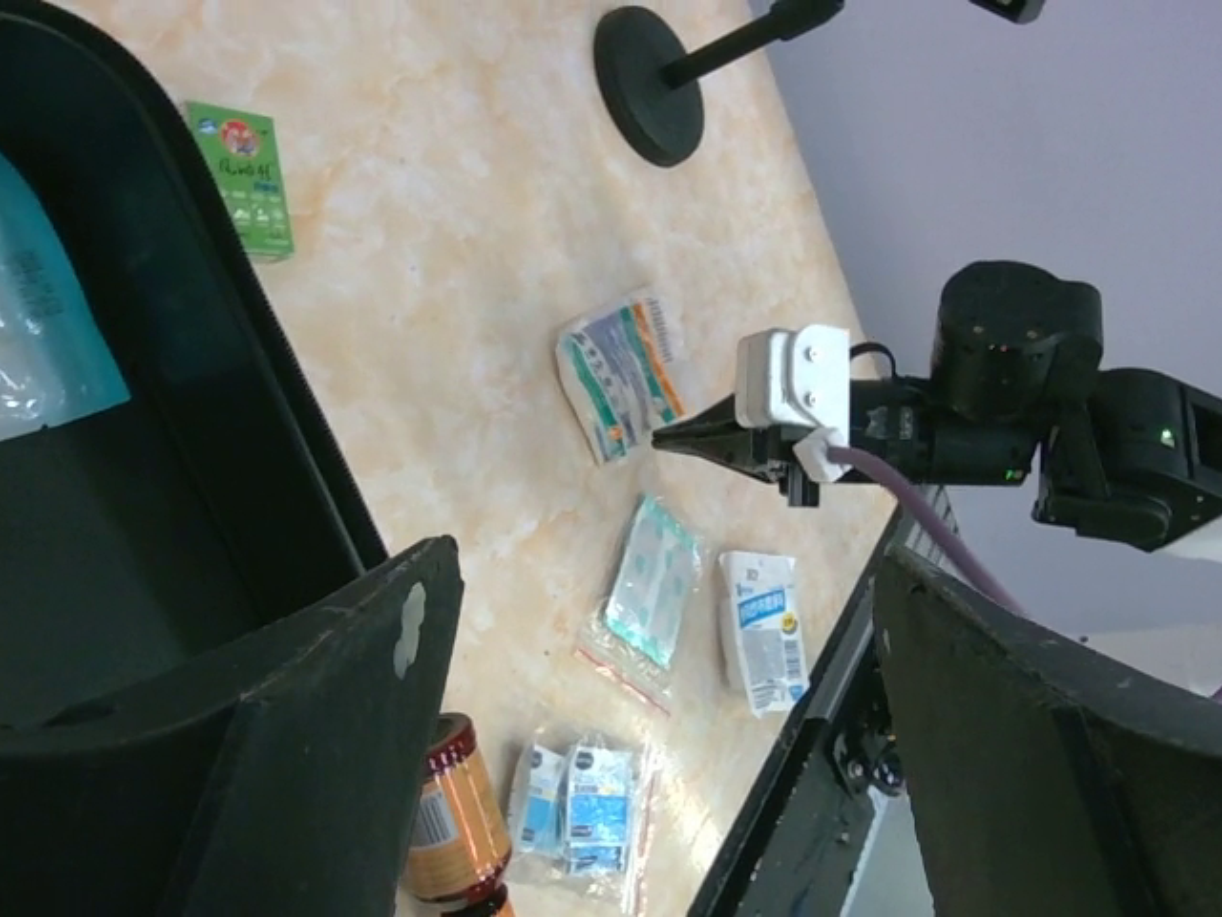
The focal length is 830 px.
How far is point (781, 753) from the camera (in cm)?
62.1
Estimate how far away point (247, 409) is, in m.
0.27
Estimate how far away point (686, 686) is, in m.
0.54
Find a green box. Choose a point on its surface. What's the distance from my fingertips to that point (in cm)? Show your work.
Where the fingertips would meet: at (658, 566), depth ~ 14.9 cm
Green box: at (231, 132), depth ~ 32.3 cm
Ahead = object depth - fingertip depth = 32.3 - 14.9 = 17.4 cm
Right of the fingertips ~ -16.8 cm
Down from the fingertips ~ -14.8 cm
Distance = sqrt(ahead**2 + right**2 + down**2) = sqrt(17.4**2 + (-16.8)**2 + (-14.8)**2) = 28.4 cm
